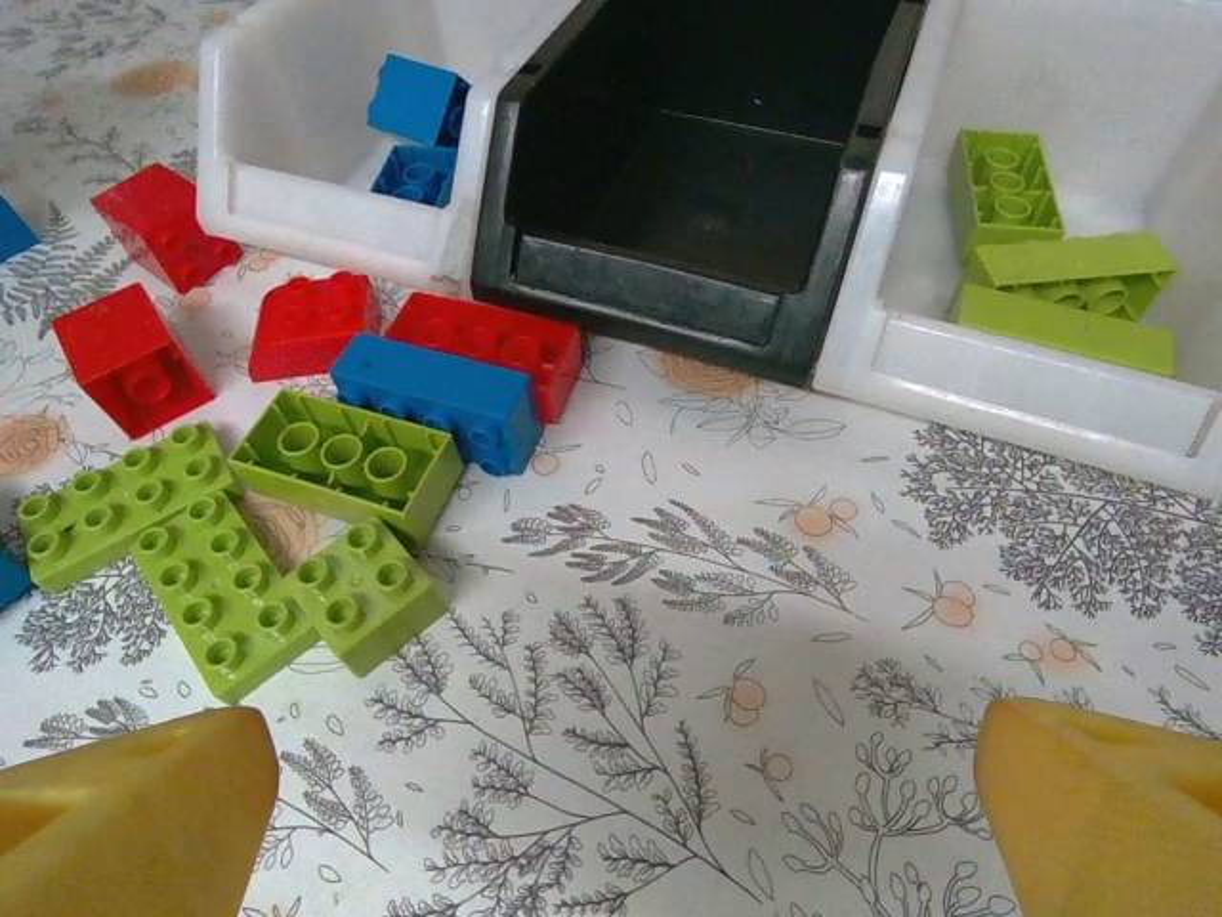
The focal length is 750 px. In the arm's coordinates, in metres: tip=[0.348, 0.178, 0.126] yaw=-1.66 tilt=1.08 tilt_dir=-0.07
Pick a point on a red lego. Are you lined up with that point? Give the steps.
Red lego: at (146, 209)
Spot straight below the gripper: (645, 875)
Error right in the picture ≈ -0.188 m
Error up in the picture ≈ 0.229 m
Picture right, in the arm's axes = (cos(yaw), sin(yaw)) = (cos(-1.66), sin(-1.66)) = (-0.089, -0.996)
Picture up, in the arm's axes = (-sin(yaw), cos(yaw)) = (0.996, -0.089)
Move = error right × picture right + error up × picture up = -0.188 × (-0.089, -0.996) + 0.229 × (0.996, -0.089) = (0.245, 0.167) m
Target = tip + move = (0.348, 0.178) + (0.245, 0.167) = (0.593, 0.345) m
Distance to move = √(0.245² + 0.167²) = 0.297 m
Lined up (within 0.02 m)? 0.297 ≥ 0.02, so no
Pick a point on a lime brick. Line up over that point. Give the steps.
Lime brick: at (79, 526)
Spot straight below the gripper: (645, 875)
Error right in the picture ≈ -0.176 m
Error up in the picture ≈ 0.099 m
Picture right, in the arm's axes = (cos(yaw), sin(yaw)) = (cos(-1.66), sin(-1.66)) = (-0.089, -0.996)
Picture up, in the arm's axes = (-sin(yaw), cos(yaw)) = (0.996, -0.089)
Move = error right × picture right + error up × picture up = -0.176 × (-0.089, -0.996) + 0.099 × (0.996, -0.089) = (0.114, 0.166) m
Target = tip + move = (0.348, 0.178) + (0.114, 0.166) = (0.462, 0.344) m
Distance to move = √(0.114² + 0.166²) = 0.201 m
Already lined up (within 0.02 m)? 0.201 ≥ 0.02, so no
